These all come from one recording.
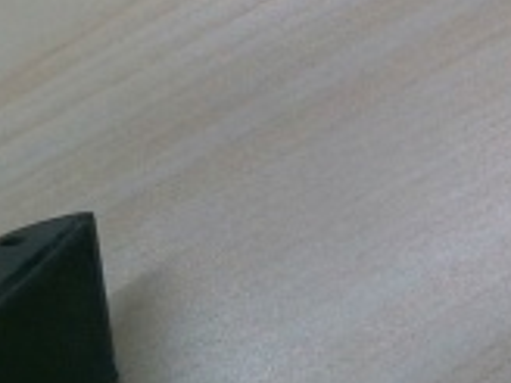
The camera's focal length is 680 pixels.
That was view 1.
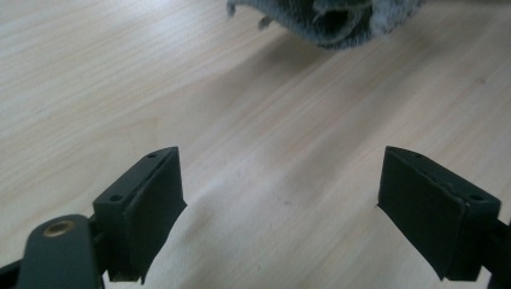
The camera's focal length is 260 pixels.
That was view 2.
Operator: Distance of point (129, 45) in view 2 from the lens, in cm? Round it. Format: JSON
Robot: {"result_cm": 17}
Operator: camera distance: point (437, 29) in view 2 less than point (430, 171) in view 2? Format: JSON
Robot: {"result": false}
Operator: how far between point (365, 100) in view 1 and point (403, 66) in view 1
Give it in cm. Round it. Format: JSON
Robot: {"result_cm": 1}
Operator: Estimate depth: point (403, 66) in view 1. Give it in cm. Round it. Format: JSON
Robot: {"result_cm": 12}
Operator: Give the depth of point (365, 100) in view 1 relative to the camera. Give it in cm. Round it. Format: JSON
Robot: {"result_cm": 12}
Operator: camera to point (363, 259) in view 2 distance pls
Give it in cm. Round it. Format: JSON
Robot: {"result_cm": 12}
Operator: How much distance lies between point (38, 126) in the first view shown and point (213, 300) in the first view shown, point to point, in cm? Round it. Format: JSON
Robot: {"result_cm": 5}
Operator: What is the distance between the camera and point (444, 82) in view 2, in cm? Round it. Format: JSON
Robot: {"result_cm": 16}
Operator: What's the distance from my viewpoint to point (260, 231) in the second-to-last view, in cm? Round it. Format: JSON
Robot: {"result_cm": 11}
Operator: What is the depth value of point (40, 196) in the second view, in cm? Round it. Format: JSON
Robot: {"result_cm": 12}
